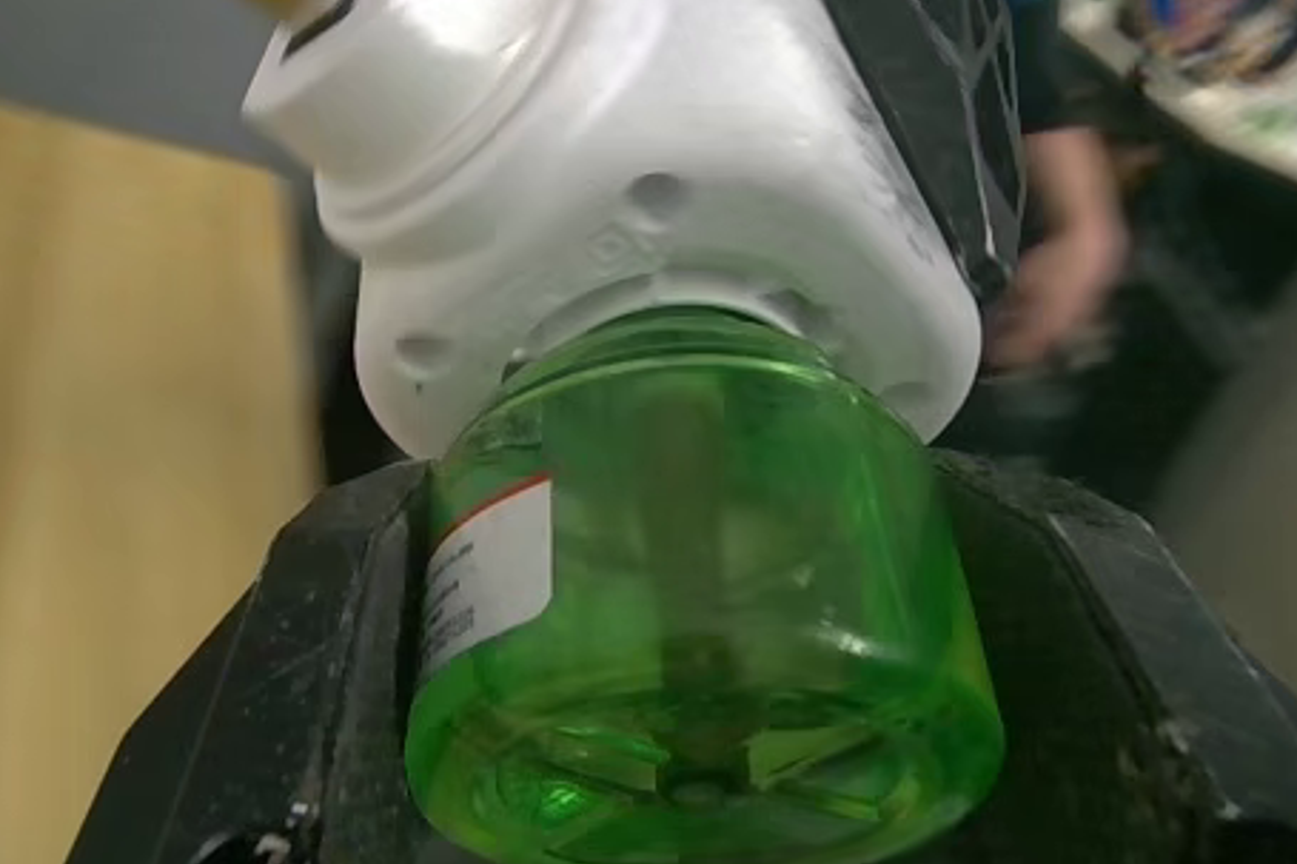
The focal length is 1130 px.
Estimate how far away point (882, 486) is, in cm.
7.6
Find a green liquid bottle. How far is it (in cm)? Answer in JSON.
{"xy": [705, 608], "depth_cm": 6.7}
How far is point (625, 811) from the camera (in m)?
0.08
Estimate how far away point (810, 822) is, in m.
0.08
